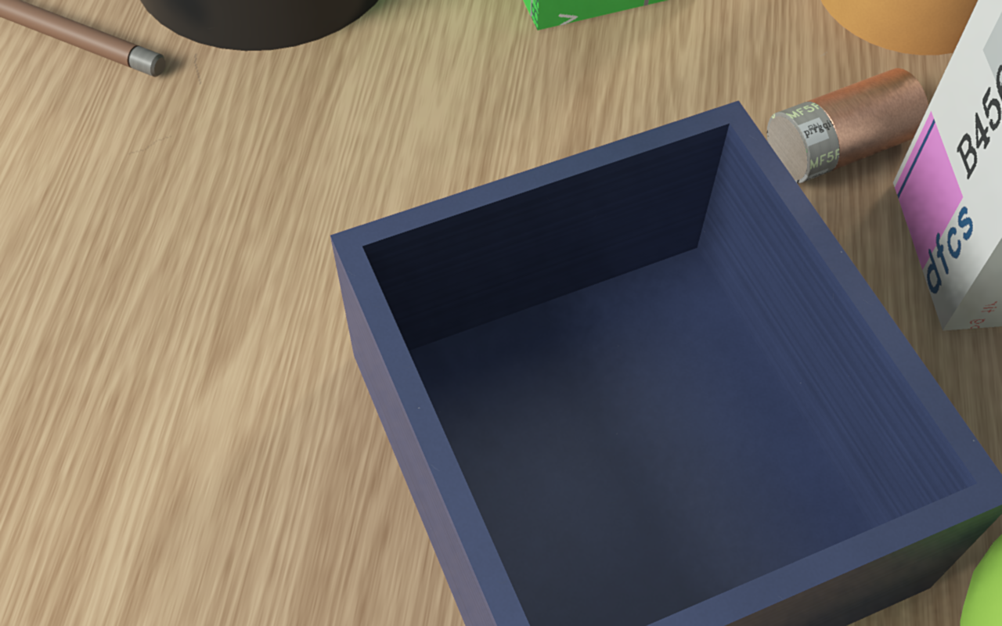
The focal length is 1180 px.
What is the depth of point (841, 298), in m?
0.32
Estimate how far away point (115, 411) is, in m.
0.37
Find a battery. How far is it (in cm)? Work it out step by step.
Pixel: (848, 124)
Edges: (836, 90), (862, 158)
Size in pixels = sqrt((862 - 836)**2 + (158 - 90)**2) = 73 px
True size ~ 2.5 cm
Depth = focal length * true size / size in pixels = 1180 * 2.5 / 73 = 40.4 cm
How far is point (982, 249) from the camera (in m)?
0.35
